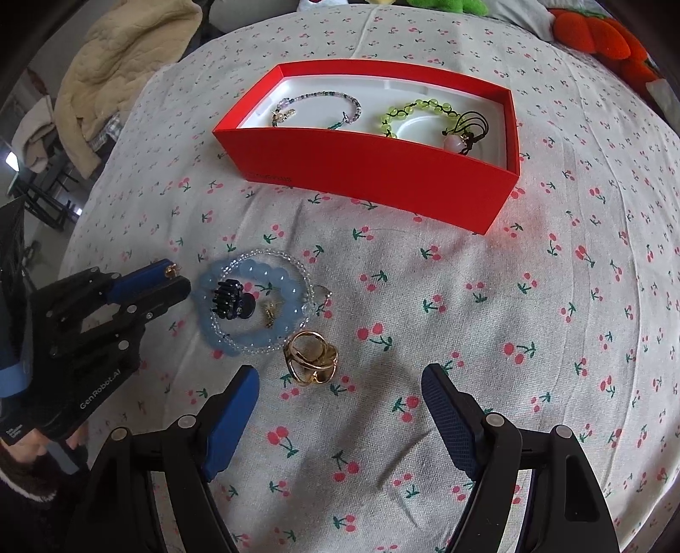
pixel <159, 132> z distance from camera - 0.256m
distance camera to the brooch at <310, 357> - 0.134m
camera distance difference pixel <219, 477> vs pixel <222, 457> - 0.047m
